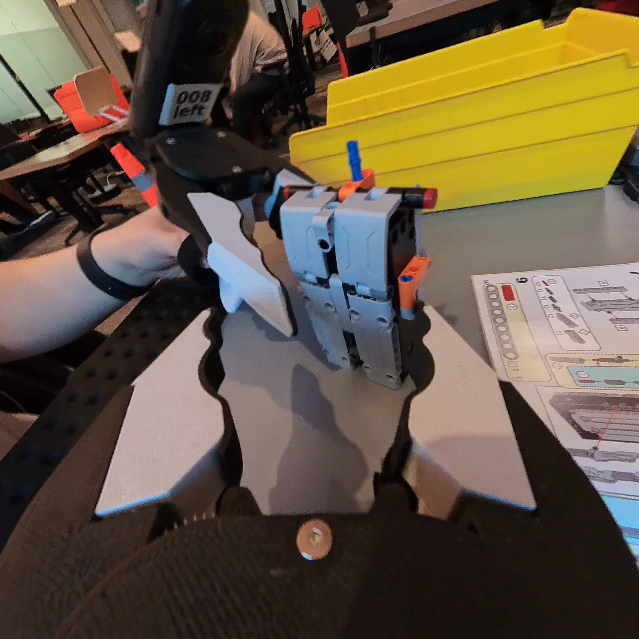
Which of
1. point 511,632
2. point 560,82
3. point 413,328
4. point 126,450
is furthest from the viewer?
point 560,82

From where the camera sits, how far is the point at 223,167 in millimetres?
198

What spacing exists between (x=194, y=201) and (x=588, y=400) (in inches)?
9.05

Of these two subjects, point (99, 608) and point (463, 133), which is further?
point (463, 133)

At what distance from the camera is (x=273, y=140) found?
3.504 meters

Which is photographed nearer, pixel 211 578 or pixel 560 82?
pixel 211 578

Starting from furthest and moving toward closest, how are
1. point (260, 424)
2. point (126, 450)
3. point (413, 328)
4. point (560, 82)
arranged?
point (560, 82) > point (260, 424) > point (413, 328) > point (126, 450)

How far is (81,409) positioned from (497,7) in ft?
5.302

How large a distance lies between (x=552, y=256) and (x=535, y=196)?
9.4cm

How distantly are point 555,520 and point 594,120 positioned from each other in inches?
12.11

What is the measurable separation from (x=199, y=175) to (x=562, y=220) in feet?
0.938

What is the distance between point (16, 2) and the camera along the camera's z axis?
14.425 feet

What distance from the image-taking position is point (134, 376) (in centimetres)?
22.6

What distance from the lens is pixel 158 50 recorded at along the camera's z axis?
0.160 metres

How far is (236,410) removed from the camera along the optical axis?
206 millimetres

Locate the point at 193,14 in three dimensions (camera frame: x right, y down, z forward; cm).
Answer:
(-5.8, -14.2, 14.5)

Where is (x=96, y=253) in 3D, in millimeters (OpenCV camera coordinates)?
(-188, -55, 257)

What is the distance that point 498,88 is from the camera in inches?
8.97

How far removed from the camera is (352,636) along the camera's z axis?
0.128 feet

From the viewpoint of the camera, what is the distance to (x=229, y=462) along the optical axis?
0.237 ft

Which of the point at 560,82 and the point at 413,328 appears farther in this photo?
the point at 560,82

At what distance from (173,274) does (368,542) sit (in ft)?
0.940

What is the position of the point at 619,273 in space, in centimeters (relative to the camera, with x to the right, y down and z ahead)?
(20.0, -3.1, 20.3)
